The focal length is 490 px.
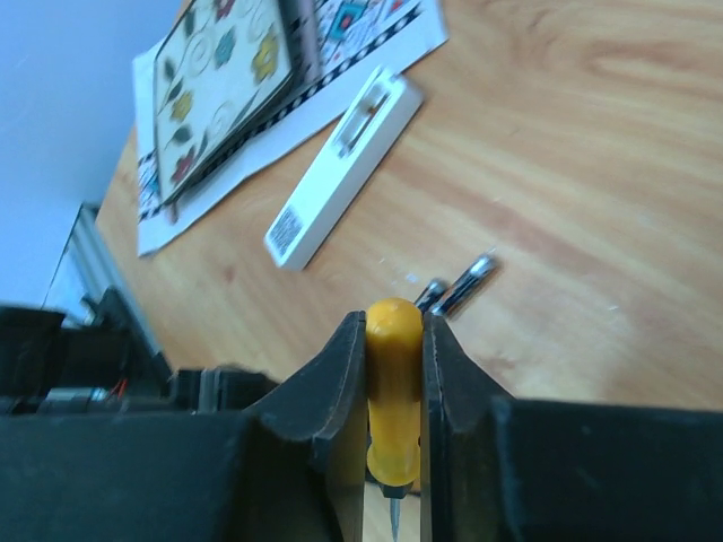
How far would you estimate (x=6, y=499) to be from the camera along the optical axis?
33mm

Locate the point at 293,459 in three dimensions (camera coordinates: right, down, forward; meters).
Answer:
(-0.006, 0.018, 0.046)

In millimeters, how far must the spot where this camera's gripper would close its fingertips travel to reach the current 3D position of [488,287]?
119

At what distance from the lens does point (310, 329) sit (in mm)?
342

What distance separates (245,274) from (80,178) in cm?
43.4

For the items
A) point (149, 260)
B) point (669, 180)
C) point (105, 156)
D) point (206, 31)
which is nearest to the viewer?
point (669, 180)

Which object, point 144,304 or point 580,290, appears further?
point 144,304

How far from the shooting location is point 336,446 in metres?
0.07

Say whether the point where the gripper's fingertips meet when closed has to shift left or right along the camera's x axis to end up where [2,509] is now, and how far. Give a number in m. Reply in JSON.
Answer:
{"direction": "left", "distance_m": 0.027}

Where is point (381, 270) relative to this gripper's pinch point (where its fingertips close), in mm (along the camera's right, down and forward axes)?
(9, -18, 156)

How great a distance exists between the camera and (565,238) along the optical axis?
22.6cm

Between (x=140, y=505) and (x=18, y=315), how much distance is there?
0.49 m

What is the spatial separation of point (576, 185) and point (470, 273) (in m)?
0.07

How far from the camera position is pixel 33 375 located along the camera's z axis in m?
0.42

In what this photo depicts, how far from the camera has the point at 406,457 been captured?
143mm

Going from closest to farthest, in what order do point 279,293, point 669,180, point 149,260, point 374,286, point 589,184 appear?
point 669,180
point 589,184
point 374,286
point 279,293
point 149,260

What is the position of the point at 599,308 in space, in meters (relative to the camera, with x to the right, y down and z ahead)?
(0.107, 0.017, 0.210)

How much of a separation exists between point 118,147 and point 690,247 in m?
0.72

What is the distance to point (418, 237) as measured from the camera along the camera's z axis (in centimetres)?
28.9

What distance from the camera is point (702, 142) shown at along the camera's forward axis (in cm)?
19.2

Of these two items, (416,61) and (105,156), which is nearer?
(416,61)

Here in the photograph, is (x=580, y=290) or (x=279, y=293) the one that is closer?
(x=580, y=290)

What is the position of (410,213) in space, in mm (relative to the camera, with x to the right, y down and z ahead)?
(31, -35, 296)

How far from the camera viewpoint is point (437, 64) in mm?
301

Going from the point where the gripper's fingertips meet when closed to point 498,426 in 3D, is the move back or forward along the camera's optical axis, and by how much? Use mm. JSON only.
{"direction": "back", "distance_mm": 114}

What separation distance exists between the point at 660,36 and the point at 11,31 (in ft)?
2.20

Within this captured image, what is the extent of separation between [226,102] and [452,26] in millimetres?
239
